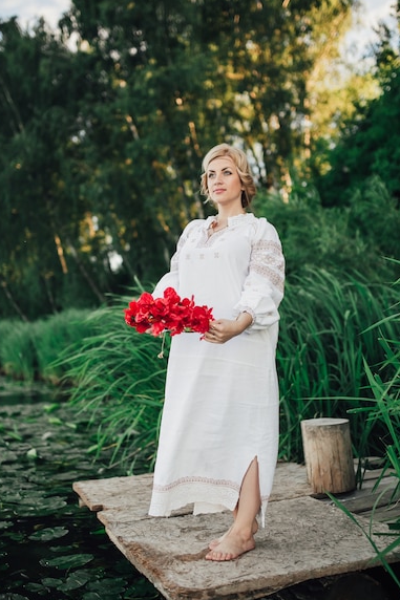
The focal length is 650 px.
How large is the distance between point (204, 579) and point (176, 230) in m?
16.2

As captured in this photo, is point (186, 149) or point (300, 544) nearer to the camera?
point (300, 544)

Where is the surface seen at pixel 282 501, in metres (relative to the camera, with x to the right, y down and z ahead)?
(0.39, 0.96, 3.12)

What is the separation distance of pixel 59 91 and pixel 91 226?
499 centimetres

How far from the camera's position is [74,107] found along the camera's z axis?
1923cm

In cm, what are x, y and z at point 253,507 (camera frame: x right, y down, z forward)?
(20, 77, 243)

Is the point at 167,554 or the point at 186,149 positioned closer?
the point at 167,554

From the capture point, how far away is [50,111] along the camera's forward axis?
1863 centimetres

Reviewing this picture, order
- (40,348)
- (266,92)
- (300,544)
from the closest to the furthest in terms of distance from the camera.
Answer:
1. (300,544)
2. (40,348)
3. (266,92)

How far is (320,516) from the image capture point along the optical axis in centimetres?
285

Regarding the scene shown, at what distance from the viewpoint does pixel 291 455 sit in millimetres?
3981

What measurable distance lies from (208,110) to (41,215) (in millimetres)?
6264

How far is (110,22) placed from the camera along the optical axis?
1747cm

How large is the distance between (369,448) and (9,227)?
58.1 ft

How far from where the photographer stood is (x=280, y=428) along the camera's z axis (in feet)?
13.4

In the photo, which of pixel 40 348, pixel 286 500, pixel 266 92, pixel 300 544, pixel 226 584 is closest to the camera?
pixel 226 584

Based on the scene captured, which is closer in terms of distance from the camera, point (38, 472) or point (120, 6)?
point (38, 472)

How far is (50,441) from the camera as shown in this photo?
19.7 feet

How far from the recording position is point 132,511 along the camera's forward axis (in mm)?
3039

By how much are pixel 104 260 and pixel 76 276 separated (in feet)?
3.79

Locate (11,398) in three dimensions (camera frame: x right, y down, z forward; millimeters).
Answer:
(-2649, 1375, 9202)

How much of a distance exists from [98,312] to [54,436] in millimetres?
1651

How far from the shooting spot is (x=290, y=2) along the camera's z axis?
17159 millimetres
